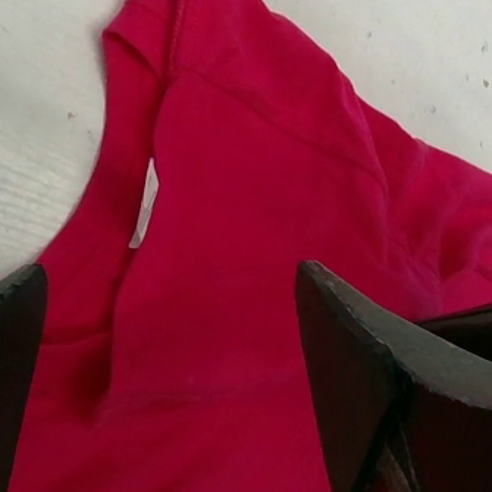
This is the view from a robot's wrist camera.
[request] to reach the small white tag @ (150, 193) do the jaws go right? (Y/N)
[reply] N
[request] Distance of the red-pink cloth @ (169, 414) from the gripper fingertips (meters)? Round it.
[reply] 0.14 m
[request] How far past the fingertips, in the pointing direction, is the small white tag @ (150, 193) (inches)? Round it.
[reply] 3 in
